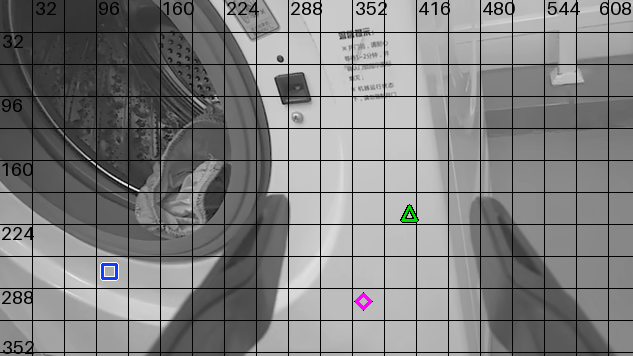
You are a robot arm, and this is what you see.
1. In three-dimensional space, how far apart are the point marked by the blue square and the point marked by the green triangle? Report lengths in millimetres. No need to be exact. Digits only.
366
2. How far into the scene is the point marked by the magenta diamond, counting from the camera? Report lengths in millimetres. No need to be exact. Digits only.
398
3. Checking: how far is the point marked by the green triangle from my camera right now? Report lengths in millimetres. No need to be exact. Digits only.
330
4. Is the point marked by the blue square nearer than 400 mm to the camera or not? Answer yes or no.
no
